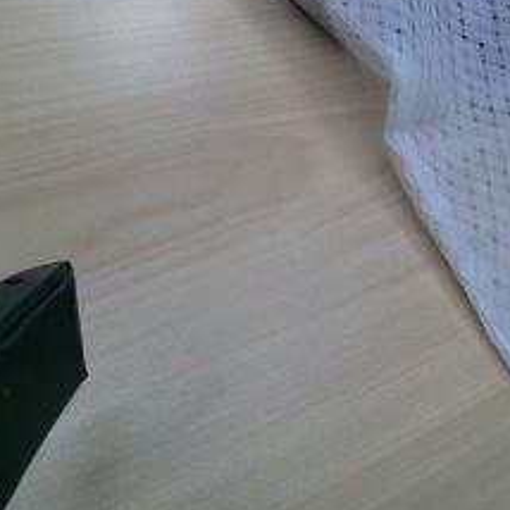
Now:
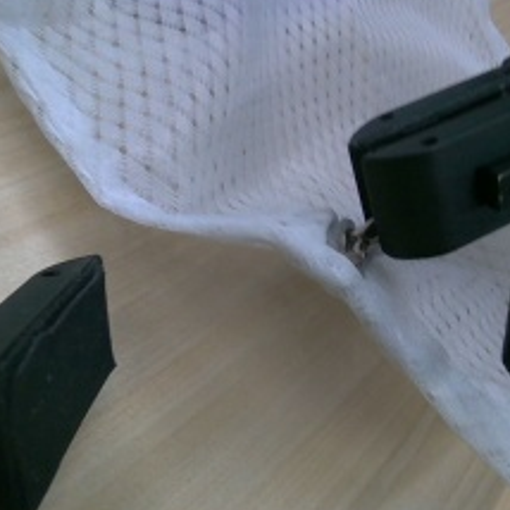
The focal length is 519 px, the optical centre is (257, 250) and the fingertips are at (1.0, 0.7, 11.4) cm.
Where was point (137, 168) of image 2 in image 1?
[486, 241]
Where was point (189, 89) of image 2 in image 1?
out of view
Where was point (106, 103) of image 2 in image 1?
[459, 189]
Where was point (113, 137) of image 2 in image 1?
[467, 215]
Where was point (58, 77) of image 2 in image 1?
[428, 169]
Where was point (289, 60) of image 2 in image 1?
out of view
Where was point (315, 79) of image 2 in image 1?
out of view
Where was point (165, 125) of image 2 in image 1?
[505, 206]
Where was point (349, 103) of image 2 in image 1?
out of view
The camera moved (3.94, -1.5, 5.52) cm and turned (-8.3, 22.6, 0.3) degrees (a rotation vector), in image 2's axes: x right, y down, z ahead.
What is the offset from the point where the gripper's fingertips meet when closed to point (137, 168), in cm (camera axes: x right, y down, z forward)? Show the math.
Same point in image 1: (486, 241)
Lens distortion: small
Without the rotation = (486, 241) rotated by (8.3, -22.6, -0.3) degrees = (269, 168)
Parallax in x = 269 - 137 = 132 px
Pixels from centre = 269 - 257 = 12 px
Depth = (focal length · move right - pixels from centre · move ahead) / parallax = (519 · 3.94 - 12 · 5.52) / 132 = (2044.86 - 66.24) / 132 = 1978.62 / 132 = 15.0 cm
Right of the camera = (x - centre x) · depth / focal length = (137 - 257) · 15.0 / 519 = -3.5 cm
Down from the camera = (y - centre y) · depth / focal length = (168 - 250) · 15.0 / 519 = -2.4 cm
Offset = (right, down, depth) - fingertips = (-3.5, -2.4, 15.0) - (1.0, 0.7, 11.4) = (-4.5, -3.1, 3.6) cm
If I closed now, would that point be between the fingertips? no
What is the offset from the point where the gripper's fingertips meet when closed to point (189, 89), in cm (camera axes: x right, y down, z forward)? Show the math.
Same point in image 1: out of view, so can't triangulate
Depth by eye ≈ 15.6 cm
Right of the camera = (x - centre x) · depth / focal length = (189 - 257) · 15.6 / 519 = -2.0 cm
Down from the camera = (y - centre y) · depth / focal length = (89 - 250) · 15.6 / 519 = -4.8 cm
Offset = (right, down, depth) - fingertips = (-2.0, -4.8, 15.6) - (1.0, 0.7, 11.4) = (-3.0, -5.5, 4.2) cm
If I closed now, would that point be between the fingertips? no
